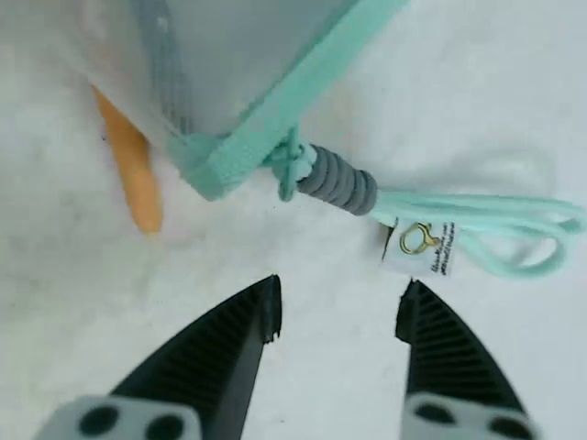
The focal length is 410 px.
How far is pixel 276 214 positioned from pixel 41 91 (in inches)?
3.56

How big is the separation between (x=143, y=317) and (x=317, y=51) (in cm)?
12.4

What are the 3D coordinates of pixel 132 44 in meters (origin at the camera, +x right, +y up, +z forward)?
(-0.055, 0.057, 0.135)

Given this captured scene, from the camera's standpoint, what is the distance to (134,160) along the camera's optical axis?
0.465 feet

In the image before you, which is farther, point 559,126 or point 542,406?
point 542,406

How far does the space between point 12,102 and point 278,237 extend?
0.103 meters

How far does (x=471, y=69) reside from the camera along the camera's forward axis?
0.163 meters

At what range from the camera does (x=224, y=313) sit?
113 mm

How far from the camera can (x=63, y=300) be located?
0.159 m

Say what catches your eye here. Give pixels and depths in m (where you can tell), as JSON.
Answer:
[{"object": "small tag", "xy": [420, 246], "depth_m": 0.172}, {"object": "mint cord", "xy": [468, 209]}]

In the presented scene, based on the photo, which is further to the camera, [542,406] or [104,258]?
[542,406]

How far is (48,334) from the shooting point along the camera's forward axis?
16.3 centimetres

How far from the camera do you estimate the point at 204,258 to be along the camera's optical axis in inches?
6.52

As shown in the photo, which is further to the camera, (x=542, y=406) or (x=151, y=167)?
(x=542, y=406)

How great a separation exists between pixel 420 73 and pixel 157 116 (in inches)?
3.90

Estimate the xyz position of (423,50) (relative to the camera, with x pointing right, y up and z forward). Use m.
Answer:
(0.046, 0.064, 0.157)

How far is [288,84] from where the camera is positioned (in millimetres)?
105

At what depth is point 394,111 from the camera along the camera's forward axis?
162 millimetres
